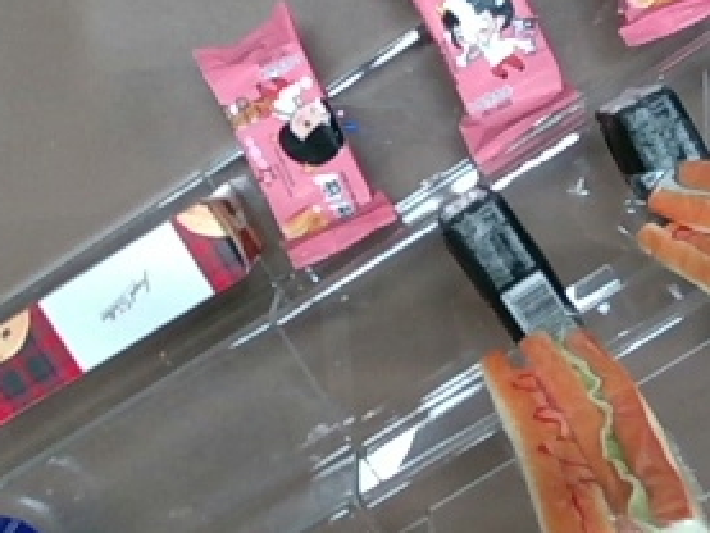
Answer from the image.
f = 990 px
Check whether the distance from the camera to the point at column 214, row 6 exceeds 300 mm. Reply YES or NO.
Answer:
YES
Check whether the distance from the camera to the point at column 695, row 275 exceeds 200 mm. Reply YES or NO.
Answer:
YES
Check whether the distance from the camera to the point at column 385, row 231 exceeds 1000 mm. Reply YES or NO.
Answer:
NO
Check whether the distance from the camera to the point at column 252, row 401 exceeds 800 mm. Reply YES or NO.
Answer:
NO
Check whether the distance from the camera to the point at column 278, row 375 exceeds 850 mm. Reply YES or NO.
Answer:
NO
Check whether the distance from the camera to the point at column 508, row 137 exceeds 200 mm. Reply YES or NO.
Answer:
YES
